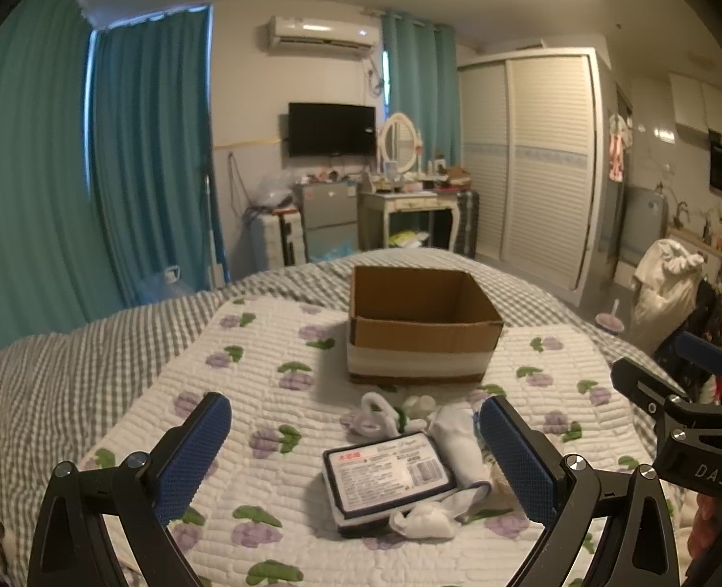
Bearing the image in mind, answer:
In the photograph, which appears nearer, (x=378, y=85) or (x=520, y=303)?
(x=520, y=303)

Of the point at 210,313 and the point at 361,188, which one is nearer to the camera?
the point at 210,313

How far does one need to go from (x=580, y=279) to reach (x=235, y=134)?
2.79m

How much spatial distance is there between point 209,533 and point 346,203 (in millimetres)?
2065

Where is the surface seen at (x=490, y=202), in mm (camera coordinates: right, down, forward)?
(1215, -863, 2568)

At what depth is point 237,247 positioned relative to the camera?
2.13m

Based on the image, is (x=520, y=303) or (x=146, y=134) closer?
(x=520, y=303)

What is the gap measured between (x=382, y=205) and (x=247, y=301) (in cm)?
174.3

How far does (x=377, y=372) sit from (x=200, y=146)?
217.3 centimetres

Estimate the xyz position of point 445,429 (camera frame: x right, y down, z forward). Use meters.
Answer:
(0.086, 0.135, 0.274)

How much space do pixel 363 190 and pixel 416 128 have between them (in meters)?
0.81

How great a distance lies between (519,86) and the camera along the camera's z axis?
6.036 feet

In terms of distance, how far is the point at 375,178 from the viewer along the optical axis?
228.9 cm

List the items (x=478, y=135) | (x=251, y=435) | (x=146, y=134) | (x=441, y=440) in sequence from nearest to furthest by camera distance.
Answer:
1. (x=441, y=440)
2. (x=251, y=435)
3. (x=146, y=134)
4. (x=478, y=135)

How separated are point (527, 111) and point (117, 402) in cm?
288.3

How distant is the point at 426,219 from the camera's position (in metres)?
2.72

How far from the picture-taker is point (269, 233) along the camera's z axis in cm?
181.2

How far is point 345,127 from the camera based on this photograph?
212.3cm

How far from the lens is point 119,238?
1.62 metres

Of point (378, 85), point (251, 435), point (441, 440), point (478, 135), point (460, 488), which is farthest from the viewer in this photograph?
point (478, 135)

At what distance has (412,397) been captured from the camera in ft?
1.25

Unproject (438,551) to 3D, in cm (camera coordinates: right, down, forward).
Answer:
(6.8, 21.3, 17.7)

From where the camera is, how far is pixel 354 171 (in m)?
2.34
